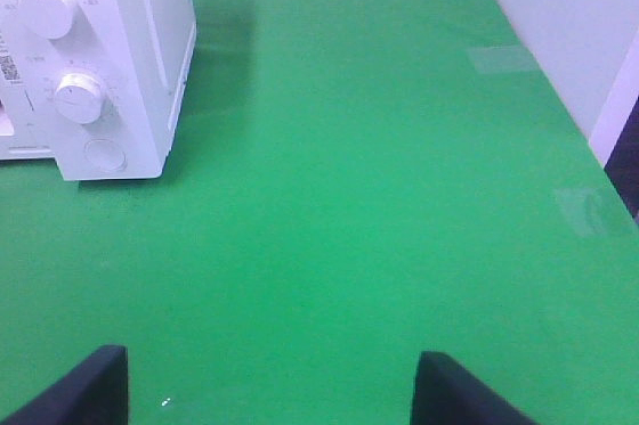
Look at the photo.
lateral offset of the round button at column 47, row 9 from the gripper fingers?
left 0.148 m
Left or right: where is the microwave at column 70, row 75 relative to the jaws?
left
Would a 0.8 m advance of the TCP along its approach vector fall short of the microwave at column 70, row 75? Answer yes or no.
no
Say whether I should move up or down, in my camera's view, to point at the microwave at column 70, row 75.
up
